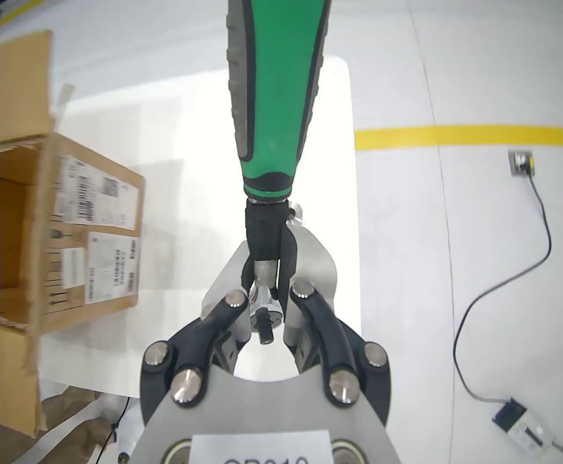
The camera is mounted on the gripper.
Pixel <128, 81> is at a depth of 1.09 metres.
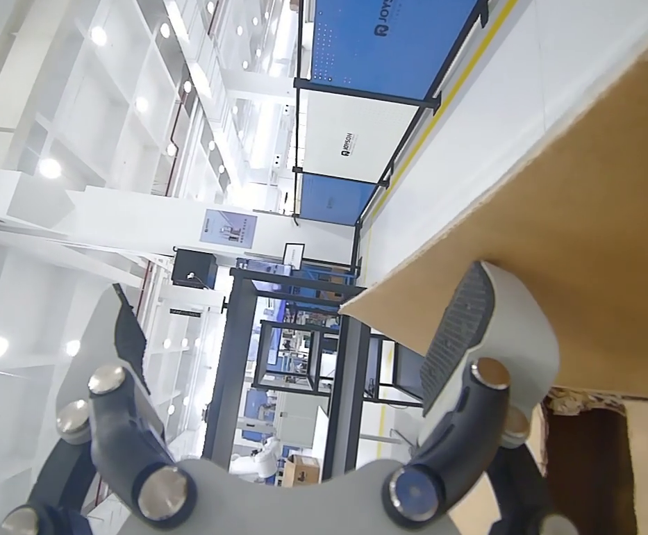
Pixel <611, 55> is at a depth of 1.05 metres.
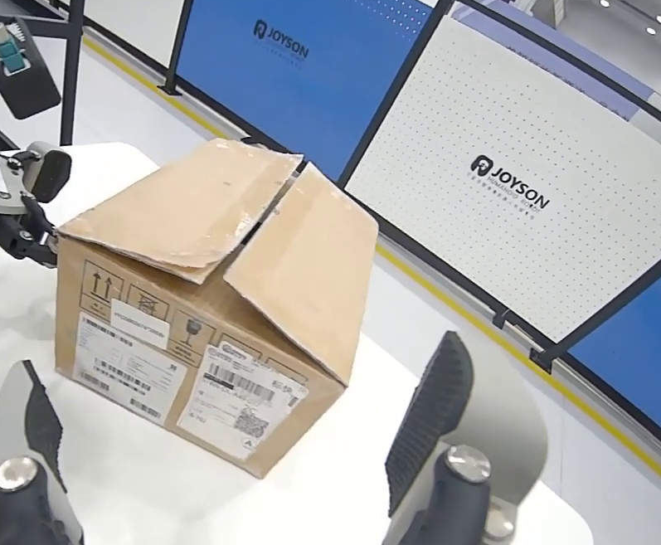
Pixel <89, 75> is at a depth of 2.23 metres.
